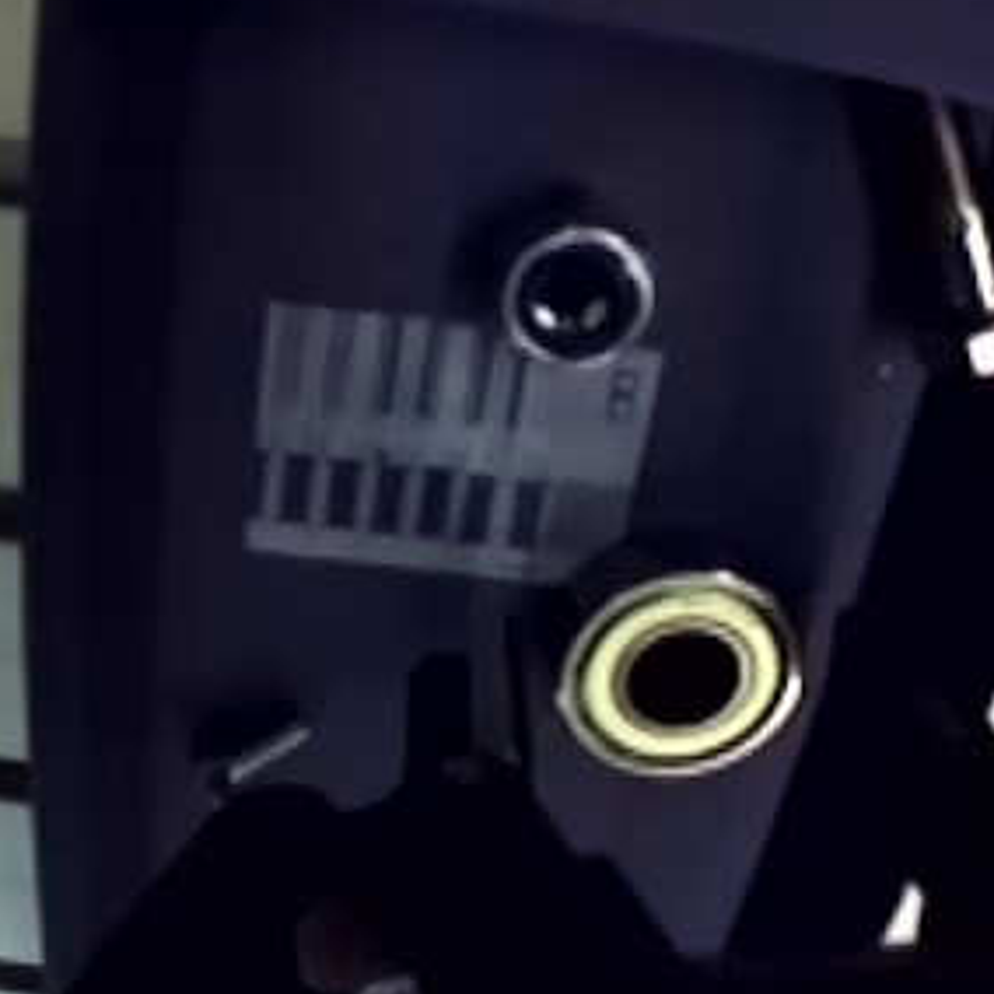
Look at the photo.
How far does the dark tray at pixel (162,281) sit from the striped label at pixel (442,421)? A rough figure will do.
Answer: 4 centimetres
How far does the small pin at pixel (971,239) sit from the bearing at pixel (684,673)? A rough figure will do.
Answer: 7 centimetres
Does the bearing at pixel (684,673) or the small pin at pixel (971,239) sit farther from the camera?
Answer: the bearing
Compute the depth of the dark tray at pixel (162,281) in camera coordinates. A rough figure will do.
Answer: 16 centimetres
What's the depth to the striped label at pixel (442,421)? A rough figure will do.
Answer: 17 centimetres
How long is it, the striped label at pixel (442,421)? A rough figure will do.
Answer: 5 centimetres
